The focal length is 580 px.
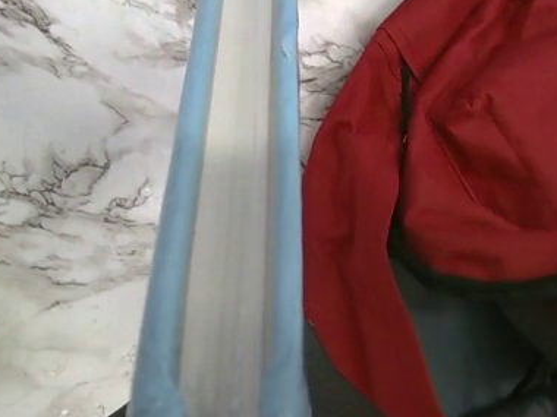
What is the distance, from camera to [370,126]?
382mm

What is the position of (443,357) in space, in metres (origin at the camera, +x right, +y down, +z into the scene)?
(0.126, 0.114, 0.427)

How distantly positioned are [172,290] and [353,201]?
0.936ft

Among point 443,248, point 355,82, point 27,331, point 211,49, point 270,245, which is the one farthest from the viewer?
point 355,82

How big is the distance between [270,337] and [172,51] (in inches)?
12.16

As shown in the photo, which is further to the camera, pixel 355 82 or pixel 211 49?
pixel 355 82

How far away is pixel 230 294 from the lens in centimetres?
7.7

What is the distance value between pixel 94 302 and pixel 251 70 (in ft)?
0.81

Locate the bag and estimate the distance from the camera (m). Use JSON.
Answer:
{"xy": [521, 152], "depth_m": 0.396}

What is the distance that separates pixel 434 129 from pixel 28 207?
0.26m

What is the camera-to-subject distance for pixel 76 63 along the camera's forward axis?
0.33m

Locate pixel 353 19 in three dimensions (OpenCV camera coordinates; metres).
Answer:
(0.056, -0.138, 0.435)

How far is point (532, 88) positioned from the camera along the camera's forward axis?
408 mm

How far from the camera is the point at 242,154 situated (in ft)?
0.29

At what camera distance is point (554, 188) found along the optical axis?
1.338 feet

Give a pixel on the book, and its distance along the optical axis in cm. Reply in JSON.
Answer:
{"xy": [232, 152], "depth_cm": 8.9}

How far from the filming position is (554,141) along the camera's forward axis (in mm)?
411

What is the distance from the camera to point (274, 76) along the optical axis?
0.326 feet

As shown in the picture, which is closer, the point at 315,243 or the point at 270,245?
the point at 270,245
